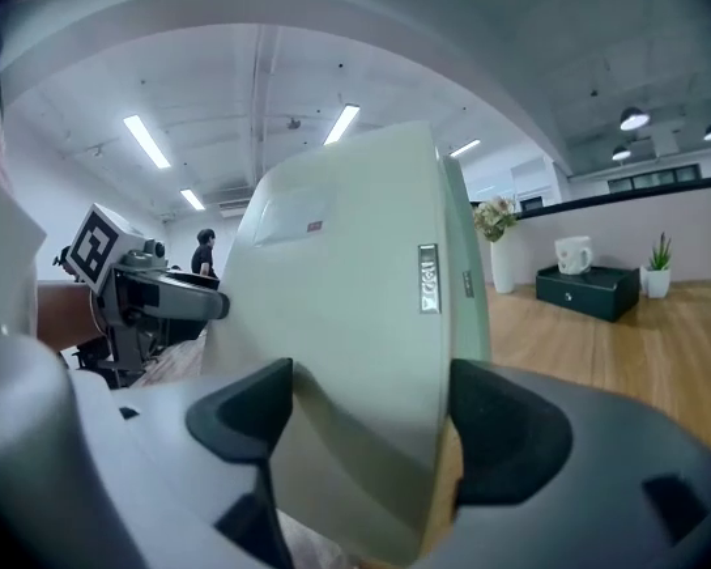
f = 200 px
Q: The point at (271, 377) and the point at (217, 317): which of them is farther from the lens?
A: point at (217, 317)
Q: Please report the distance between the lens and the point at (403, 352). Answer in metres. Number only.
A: 0.082
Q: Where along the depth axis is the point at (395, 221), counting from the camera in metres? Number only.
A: 0.100
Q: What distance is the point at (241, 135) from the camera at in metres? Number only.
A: 2.713
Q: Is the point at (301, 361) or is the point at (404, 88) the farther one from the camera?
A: point at (404, 88)
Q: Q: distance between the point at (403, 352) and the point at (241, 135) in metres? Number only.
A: 4.315
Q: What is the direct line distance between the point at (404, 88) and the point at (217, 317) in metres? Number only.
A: 4.064
